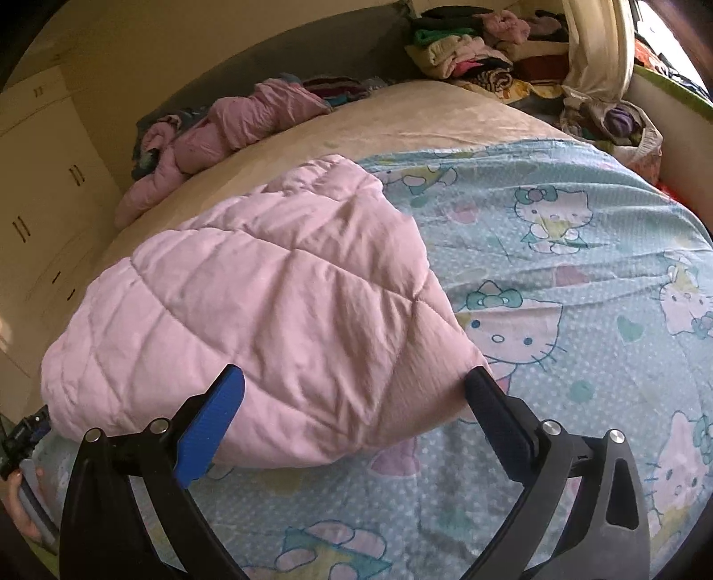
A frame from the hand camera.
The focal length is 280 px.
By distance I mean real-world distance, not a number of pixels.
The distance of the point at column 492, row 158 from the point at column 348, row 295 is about 29.1 cm.
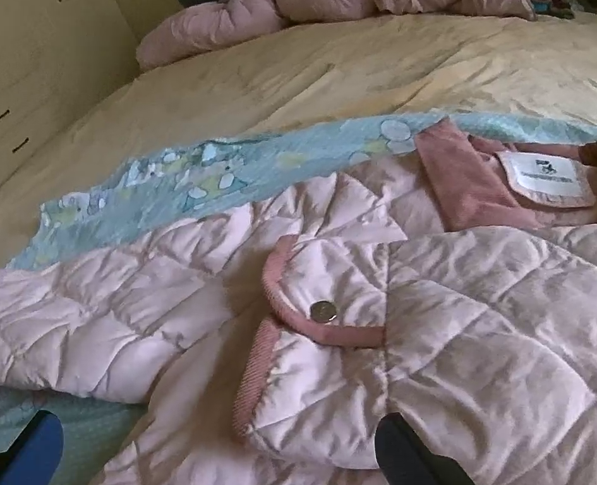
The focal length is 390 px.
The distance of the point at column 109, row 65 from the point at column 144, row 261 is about 239.4 cm.
